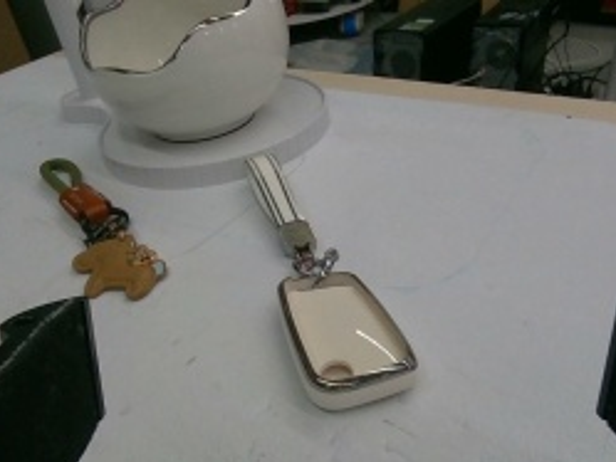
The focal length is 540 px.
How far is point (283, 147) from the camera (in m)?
0.34
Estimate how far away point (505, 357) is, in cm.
20.2
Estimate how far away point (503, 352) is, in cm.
20.4
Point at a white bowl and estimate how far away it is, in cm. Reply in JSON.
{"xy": [184, 55], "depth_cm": 29.8}
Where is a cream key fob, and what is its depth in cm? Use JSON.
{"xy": [355, 359], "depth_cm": 19.1}
